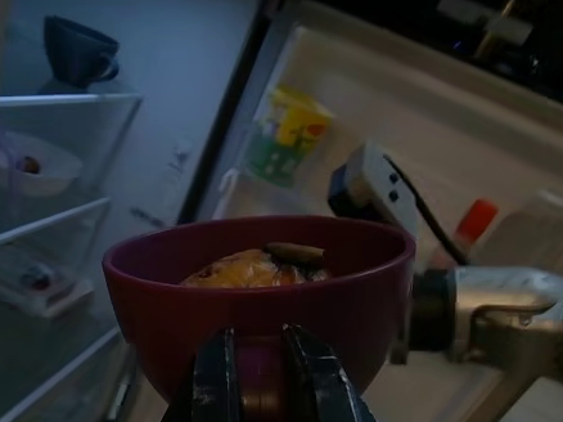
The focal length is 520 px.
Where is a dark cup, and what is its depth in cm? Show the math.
Position in the image: (80, 50)
Endpoints: (44, 43), (117, 70)
Size in pixels = sqrt((117 - 44)^2 + (70 - 43)^2) = 78 px
True size ≈ 9.1 cm
Distance from the camera = focal length * true size / size in pixels = 520 * 9.1 / 78 = 60.7 cm
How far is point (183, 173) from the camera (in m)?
0.76
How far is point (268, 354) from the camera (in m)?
0.10
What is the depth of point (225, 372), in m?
0.09
